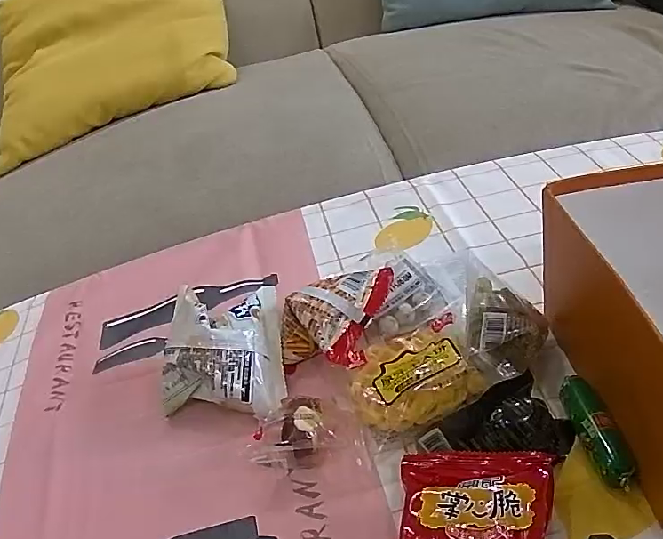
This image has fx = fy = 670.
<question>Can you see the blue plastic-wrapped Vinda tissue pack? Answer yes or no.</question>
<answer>No</answer>
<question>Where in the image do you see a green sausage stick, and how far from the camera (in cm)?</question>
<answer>(599,433), 37 cm</answer>
